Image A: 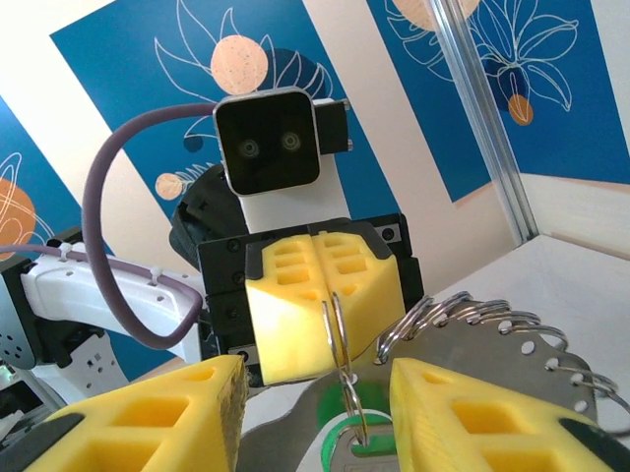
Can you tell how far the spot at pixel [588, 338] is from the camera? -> 20.5 inches
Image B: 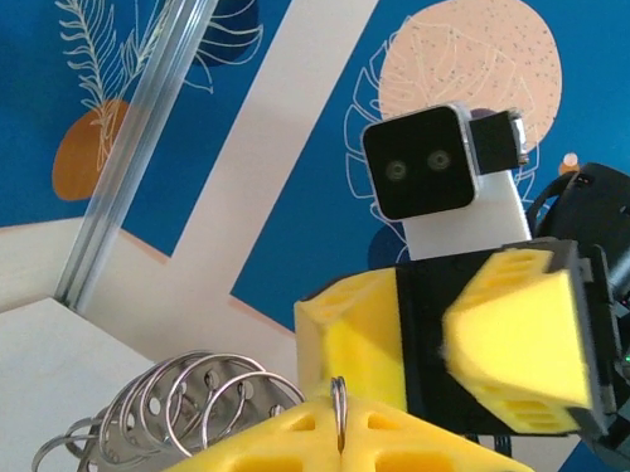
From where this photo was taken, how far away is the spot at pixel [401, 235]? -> 27.4 inches
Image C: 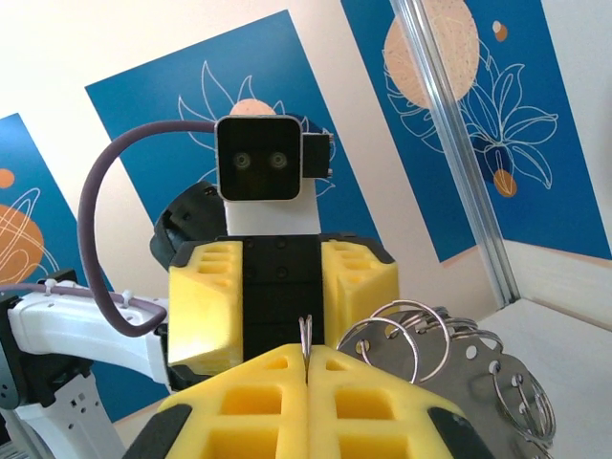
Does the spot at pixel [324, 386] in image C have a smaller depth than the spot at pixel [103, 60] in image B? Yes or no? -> yes
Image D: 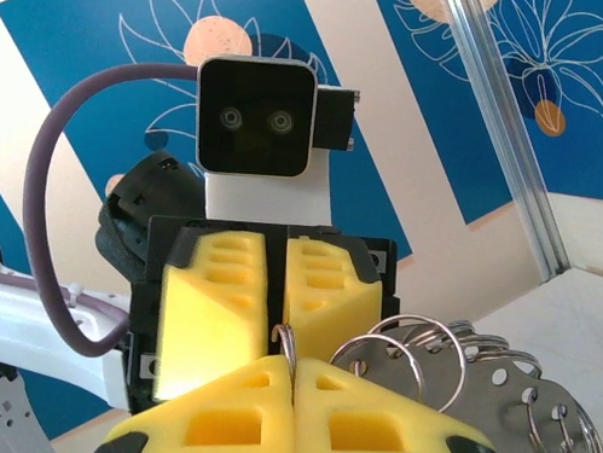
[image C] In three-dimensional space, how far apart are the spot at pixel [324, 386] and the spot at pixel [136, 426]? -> 33.9 inches
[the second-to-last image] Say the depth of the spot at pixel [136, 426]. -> 30.1 inches
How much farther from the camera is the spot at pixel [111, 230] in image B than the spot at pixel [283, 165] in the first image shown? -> 24.5 inches
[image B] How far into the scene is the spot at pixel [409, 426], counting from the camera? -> 3.0 inches
